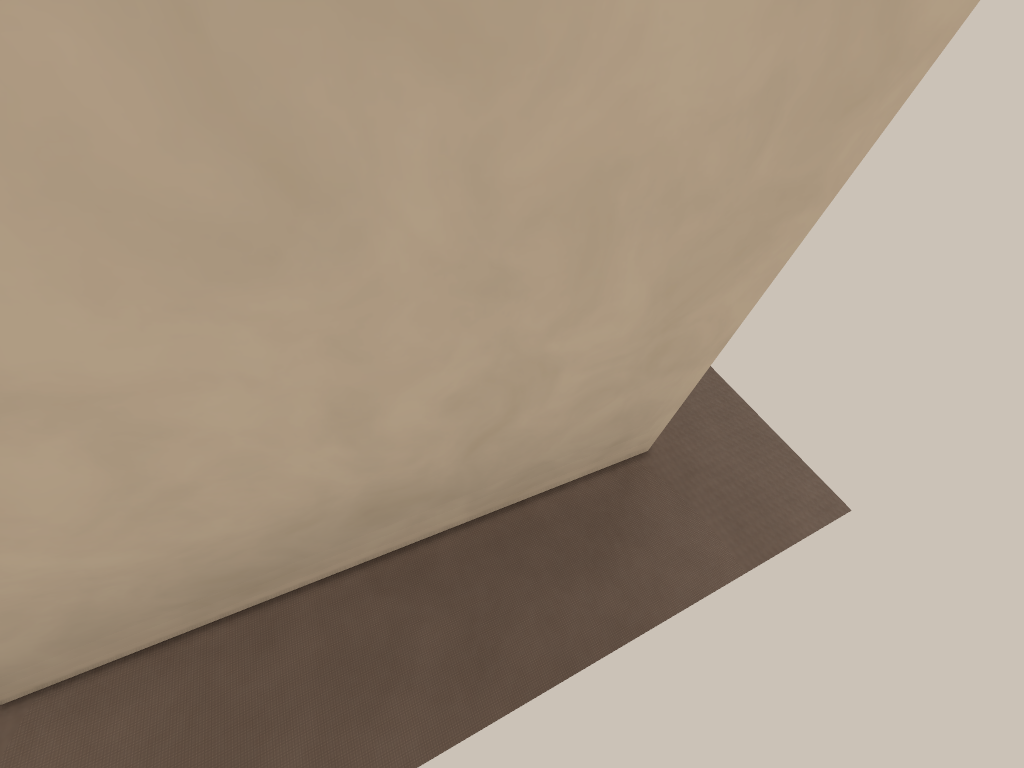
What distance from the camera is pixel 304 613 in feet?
5.333

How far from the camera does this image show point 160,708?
1.397 meters

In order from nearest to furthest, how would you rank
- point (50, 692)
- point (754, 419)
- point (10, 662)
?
point (10, 662), point (50, 692), point (754, 419)

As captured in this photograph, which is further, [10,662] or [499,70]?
[10,662]

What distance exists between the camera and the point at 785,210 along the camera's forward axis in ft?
3.700

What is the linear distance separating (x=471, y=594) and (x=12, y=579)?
1.374 meters

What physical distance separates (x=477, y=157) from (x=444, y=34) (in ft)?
0.537

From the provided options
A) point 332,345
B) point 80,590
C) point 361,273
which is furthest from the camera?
point 80,590

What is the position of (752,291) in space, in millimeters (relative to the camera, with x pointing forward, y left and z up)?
(1406, -862, 332)

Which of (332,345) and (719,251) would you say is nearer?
(332,345)

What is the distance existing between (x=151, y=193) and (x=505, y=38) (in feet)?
1.717

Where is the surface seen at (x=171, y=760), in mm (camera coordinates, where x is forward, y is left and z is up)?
(1320, 1146, -1267)

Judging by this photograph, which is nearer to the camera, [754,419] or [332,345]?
[332,345]

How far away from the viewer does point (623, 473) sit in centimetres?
221.5

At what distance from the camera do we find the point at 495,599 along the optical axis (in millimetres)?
1737

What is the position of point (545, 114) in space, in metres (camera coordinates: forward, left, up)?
(0.652, -0.056, 0.448)

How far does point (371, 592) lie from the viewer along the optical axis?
1.701 meters

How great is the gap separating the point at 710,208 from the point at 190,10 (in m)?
1.020

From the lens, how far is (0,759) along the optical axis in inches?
50.37

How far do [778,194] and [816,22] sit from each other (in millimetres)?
397

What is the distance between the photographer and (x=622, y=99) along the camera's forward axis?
2.254ft

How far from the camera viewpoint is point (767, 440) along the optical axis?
248.1cm

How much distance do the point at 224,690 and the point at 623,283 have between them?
1994 millimetres
